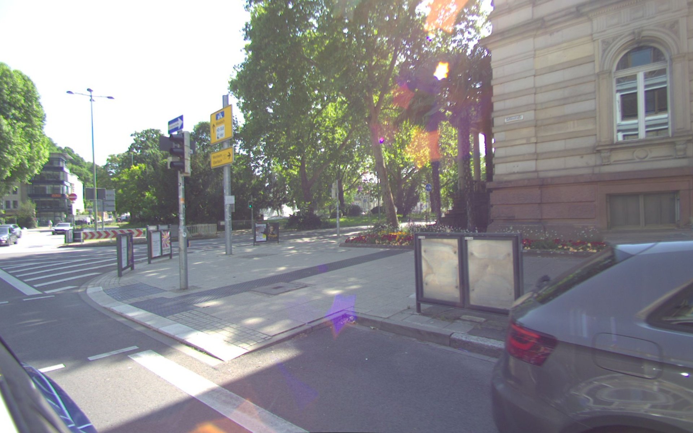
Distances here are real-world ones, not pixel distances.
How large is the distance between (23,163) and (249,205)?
58.4 metres

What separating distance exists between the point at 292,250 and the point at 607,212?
10380mm

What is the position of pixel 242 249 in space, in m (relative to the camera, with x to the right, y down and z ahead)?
(-4.72, 1.62, 17.25)

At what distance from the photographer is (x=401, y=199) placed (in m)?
49.9

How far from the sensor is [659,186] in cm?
909

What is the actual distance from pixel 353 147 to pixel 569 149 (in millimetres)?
34461

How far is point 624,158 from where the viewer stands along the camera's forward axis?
9593mm

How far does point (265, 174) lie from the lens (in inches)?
1518

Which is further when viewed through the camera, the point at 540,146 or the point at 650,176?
the point at 540,146

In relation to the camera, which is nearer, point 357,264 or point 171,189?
point 357,264

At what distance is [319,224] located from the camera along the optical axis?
3604 centimetres

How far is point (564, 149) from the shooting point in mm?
10504

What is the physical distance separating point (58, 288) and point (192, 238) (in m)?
22.2

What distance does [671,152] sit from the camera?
29.5 feet

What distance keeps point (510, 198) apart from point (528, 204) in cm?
55

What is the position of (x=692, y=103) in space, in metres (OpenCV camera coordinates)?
(8.47, -2.62, 8.69)

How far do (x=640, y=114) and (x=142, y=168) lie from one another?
64.0 meters

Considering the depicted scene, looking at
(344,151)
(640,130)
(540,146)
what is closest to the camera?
(640,130)

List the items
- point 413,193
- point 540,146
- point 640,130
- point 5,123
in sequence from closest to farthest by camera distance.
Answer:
point 640,130 < point 540,146 < point 413,193 < point 5,123

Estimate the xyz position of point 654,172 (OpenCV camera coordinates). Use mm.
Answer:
(7848, -1050, 9025)

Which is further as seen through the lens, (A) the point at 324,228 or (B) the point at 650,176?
(A) the point at 324,228

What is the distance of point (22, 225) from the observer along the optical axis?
7730 centimetres

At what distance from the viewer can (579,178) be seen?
10.1m
